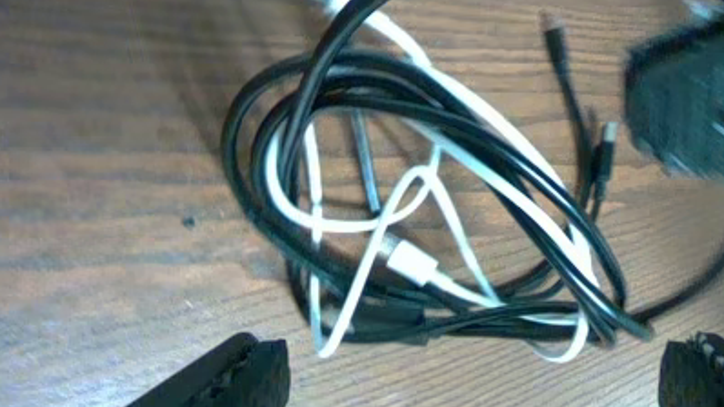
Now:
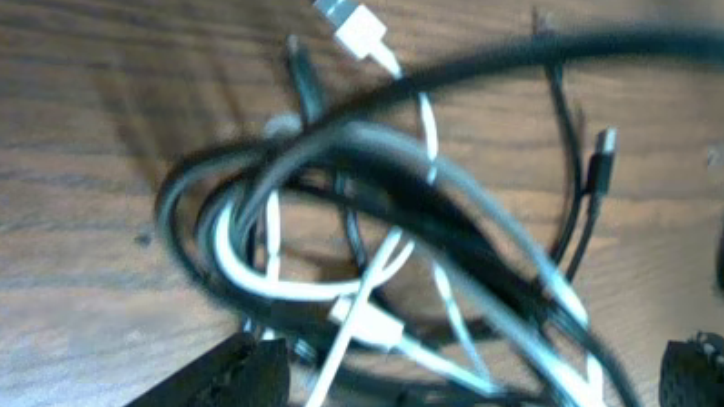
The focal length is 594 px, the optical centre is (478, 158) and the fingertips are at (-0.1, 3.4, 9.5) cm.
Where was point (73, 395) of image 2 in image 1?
[142, 354]
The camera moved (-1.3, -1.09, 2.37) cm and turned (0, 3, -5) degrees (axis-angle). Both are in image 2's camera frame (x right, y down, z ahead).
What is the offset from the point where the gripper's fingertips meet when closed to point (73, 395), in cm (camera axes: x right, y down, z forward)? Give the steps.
Match in image 1: (142, 354)
Lens distortion: small
With the camera's turn undone = (142, 354) rotated by (0, -3, 5) degrees = (83, 328)
Shift in y = 328 - 395 = -67 px
Pixels from centre = 328 - 158 = 170 px
Depth = (focal length * move down - pixels from centre * move ahead) / shift = (594 * (-1.09) - 170 * 2.37) / (-67) = (-647.46 - 402.9) / (-67) = -1050.36 / (-67) = 15.7 cm
Right of the camera ~ -10.9 cm
Down from the camera ~ 6.4 cm
From the fingertips = (right, down, depth) - fingertips = (-10.9, 6.4, 15.7) - (-0.1, 3.4, 9.5) = (-10.8, 3.0, 6.2) cm
Would the fingertips close on that exact spot? no
